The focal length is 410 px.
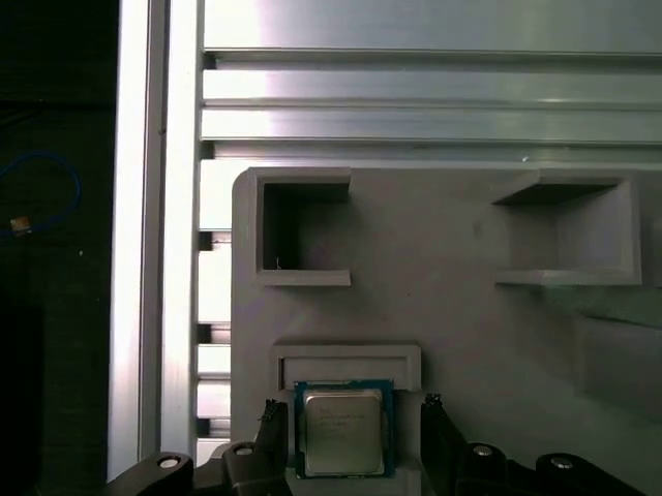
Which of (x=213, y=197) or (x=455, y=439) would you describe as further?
(x=213, y=197)

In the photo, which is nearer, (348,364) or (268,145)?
(348,364)

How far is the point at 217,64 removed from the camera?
0.182 m

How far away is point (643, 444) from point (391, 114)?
17.4 centimetres

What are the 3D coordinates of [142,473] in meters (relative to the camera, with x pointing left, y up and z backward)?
(0.045, -0.052, -0.096)

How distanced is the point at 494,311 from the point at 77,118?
1.193 meters

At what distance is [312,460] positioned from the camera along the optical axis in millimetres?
153

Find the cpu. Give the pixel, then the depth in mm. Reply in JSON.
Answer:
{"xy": [343, 427], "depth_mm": 152}

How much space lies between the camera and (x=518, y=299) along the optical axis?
168mm

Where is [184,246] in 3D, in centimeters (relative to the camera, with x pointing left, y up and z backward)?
(6.3, 0.3, -17.6)

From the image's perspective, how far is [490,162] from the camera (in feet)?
0.591

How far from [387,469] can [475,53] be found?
17.8cm

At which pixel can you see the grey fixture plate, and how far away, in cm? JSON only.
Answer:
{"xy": [444, 310], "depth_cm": 16.8}

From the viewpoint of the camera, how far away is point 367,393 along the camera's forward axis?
15.3 cm

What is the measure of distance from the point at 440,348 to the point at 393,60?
4.98 inches

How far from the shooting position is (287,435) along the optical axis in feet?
0.451

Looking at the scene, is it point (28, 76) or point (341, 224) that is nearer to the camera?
point (341, 224)

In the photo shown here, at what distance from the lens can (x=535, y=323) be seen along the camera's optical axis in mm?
168

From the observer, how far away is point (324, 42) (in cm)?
17.9
